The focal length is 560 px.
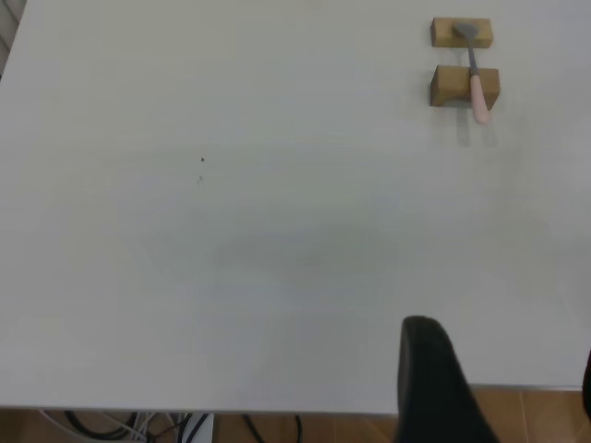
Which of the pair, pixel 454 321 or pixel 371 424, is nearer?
pixel 454 321

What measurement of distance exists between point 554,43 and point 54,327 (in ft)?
1.86

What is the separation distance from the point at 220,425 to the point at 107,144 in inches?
36.30

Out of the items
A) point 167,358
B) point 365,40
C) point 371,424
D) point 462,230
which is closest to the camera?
point 167,358

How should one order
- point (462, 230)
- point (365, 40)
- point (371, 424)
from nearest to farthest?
point (462, 230) < point (365, 40) < point (371, 424)

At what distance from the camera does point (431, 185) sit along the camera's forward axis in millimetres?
532

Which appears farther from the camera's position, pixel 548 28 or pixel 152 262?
pixel 548 28

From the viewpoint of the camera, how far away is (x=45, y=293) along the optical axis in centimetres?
48.2

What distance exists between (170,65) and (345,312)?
325mm

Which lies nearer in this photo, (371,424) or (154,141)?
(154,141)

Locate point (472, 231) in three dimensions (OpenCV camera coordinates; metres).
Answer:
(0.153, 0.003, 0.509)

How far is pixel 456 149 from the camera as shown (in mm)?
551

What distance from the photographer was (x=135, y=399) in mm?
441

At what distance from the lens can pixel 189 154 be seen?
54.9 centimetres

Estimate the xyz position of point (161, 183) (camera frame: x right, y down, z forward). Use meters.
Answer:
(-0.132, -0.042, 0.533)

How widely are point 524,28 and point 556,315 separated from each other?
33.0cm

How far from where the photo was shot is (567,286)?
0.48 metres

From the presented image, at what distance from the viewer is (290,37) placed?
619 millimetres

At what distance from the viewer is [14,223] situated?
1.682 feet

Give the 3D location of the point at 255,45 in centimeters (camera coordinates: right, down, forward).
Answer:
(-5.0, -19.7, 61.3)

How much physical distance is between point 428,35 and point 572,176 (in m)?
0.22

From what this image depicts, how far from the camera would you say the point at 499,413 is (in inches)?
49.30

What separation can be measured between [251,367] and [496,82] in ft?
1.16
